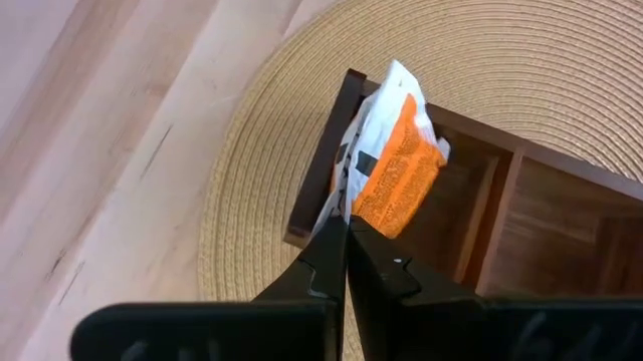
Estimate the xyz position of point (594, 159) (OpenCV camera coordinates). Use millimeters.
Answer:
(165, -12, 196)

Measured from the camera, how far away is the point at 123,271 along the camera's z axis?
17.4 cm

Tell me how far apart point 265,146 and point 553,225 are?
165 mm

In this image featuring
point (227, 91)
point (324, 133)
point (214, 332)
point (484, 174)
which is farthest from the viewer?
point (227, 91)

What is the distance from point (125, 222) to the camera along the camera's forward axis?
178mm

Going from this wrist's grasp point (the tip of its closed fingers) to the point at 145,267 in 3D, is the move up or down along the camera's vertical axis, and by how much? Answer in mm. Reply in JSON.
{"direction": "down", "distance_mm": 29}

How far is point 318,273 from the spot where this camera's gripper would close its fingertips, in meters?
0.04

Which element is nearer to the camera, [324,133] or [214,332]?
[214,332]

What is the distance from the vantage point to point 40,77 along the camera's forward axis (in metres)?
0.19

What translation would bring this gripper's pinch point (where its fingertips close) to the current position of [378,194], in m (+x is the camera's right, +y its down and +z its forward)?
(0.011, -0.013, 0.013)

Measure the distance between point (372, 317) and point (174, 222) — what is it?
0.14m

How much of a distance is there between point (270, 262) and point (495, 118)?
0.16 metres

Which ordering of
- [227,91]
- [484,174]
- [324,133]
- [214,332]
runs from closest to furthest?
[214,332], [324,133], [484,174], [227,91]

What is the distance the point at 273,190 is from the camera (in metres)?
0.18

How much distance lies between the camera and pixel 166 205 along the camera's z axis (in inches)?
7.11

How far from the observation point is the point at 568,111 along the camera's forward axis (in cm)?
20.0

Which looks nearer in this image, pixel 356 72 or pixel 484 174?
pixel 356 72

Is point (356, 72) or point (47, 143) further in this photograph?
point (47, 143)

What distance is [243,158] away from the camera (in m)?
0.19

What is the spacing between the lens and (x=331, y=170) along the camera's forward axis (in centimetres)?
12.1

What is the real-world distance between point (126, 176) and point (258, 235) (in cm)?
8.1

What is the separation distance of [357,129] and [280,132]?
3.22 inches

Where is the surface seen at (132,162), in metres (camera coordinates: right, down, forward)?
(-0.106, -0.009, 0.183)

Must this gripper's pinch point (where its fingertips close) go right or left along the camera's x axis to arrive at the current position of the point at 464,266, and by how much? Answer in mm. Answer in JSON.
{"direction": "right", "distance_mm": 57}

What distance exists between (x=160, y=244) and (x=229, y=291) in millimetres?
46

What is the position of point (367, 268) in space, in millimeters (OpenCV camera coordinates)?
(11, 20, 75)

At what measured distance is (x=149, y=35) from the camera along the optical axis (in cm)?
19.5
